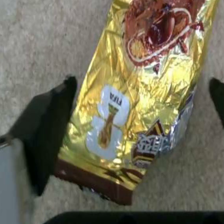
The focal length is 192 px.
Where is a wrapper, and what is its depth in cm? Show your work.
Location: (145, 75)
Edges: (96, 46), (197, 82)
Span in the image = sqrt((197 - 96)^2 + (82 - 46)^2) = 107 px
Actual span: about 6.5 cm
Depth = focal length * actual span / span in the image = 192 * 6.5 / 107 = 11.7 cm
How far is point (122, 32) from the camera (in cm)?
12.1
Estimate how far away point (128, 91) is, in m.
0.114
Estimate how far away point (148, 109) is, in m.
0.113
